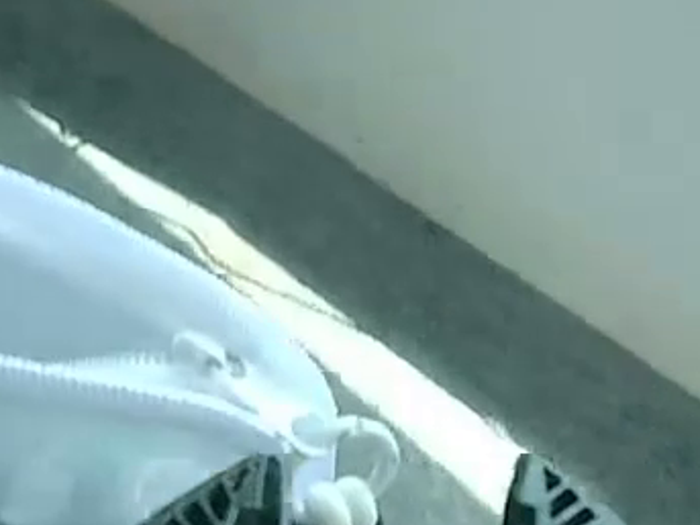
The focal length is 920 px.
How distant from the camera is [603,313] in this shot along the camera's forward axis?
0.513 metres

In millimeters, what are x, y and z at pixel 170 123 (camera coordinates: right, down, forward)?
(-109, -84, 564)

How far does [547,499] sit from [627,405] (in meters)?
0.386

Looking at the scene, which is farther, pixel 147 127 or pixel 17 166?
pixel 147 127

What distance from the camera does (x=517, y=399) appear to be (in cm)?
46.0

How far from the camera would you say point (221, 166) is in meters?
0.544

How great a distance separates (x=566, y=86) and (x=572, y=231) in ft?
0.264

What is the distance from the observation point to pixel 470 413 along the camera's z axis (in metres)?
0.445

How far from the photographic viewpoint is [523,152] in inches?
19.80

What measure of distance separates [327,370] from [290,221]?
0.366 feet

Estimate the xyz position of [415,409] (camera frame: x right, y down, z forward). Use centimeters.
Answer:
(3.1, 7.1, 43.8)

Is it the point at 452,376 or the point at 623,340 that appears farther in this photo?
the point at 623,340

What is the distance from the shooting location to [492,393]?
1.507 feet

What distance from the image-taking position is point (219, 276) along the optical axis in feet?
1.547

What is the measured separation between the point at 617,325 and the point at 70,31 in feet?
1.293

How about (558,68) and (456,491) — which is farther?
(558,68)

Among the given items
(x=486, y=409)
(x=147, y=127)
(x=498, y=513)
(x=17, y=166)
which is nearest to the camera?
(x=498, y=513)

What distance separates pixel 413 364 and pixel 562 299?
0.376 ft

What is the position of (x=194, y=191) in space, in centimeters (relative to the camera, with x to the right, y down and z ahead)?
(-8.7, -4.0, 52.0)

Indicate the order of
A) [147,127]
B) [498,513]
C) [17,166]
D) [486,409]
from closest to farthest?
[498,513] < [486,409] < [17,166] < [147,127]

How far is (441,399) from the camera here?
17.59 inches

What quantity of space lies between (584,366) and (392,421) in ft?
0.410

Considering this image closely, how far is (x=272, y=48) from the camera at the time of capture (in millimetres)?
583
